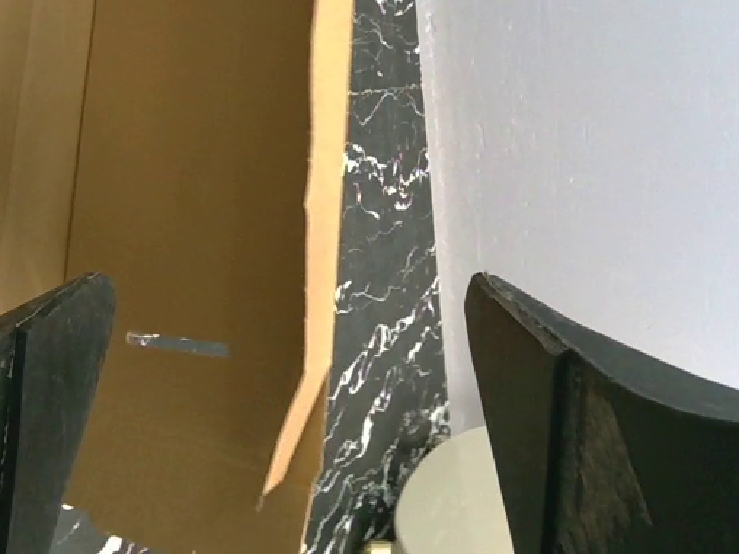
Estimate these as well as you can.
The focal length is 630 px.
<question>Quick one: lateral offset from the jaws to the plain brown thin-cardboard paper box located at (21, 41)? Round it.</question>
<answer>11 cm left</answer>
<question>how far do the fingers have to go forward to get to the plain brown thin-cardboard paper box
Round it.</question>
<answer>13 cm</answer>
